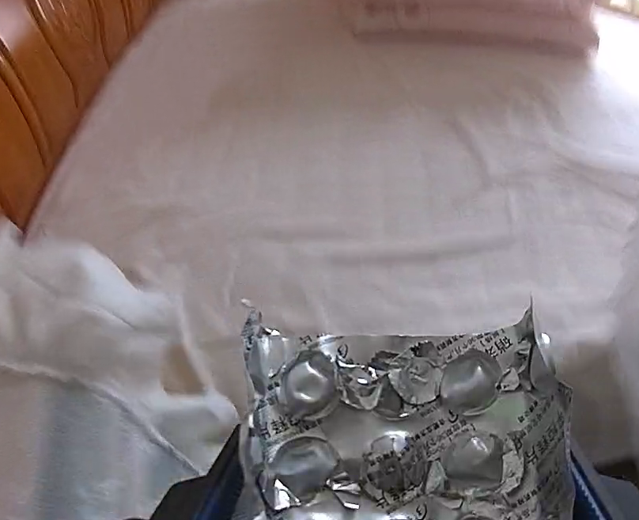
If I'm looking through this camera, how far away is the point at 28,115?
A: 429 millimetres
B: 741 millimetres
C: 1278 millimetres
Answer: B
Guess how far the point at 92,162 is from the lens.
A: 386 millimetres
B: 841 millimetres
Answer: B
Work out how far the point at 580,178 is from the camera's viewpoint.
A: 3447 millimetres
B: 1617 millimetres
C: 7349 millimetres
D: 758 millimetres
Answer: D
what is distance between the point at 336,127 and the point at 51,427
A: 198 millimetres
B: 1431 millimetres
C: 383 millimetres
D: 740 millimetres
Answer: D
